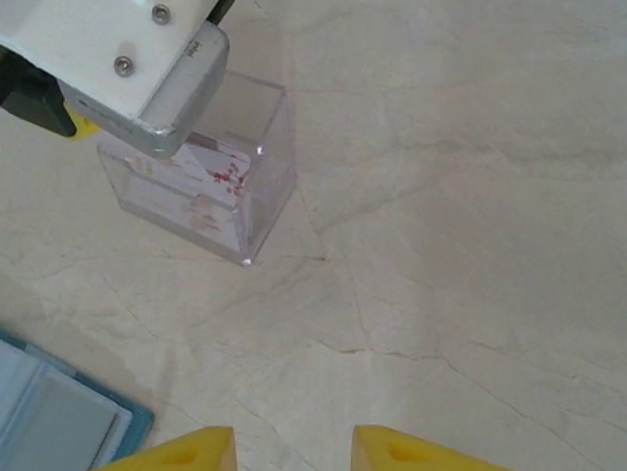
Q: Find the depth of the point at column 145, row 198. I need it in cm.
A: Looks like 33.0 cm.
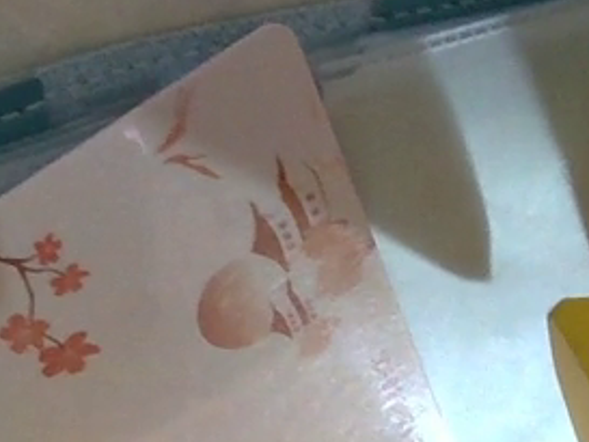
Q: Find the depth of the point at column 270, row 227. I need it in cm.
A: Looks like 10.2 cm.
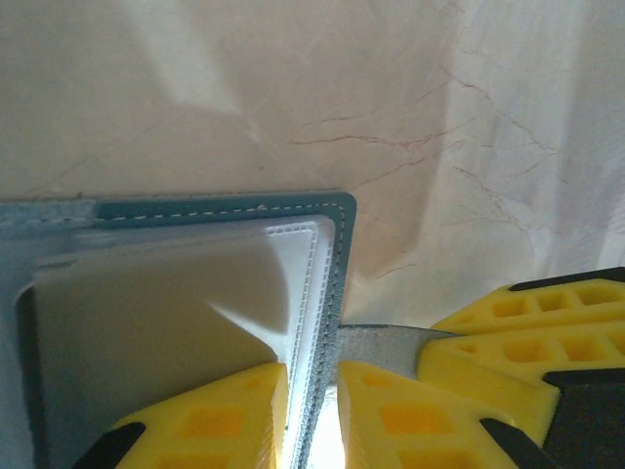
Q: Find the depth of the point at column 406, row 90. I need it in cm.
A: Looks like 9.6 cm.
